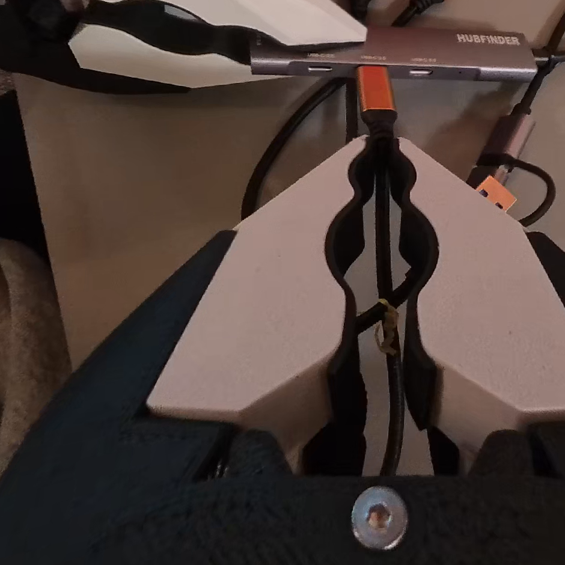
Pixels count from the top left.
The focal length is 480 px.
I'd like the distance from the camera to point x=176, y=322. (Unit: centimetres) 8.5
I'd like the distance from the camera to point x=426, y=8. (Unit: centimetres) 17.3
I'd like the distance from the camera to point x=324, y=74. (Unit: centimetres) 15.8
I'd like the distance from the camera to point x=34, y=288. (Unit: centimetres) 29.4
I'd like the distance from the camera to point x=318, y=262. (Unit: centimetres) 9.0
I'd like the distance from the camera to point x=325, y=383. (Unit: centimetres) 7.4
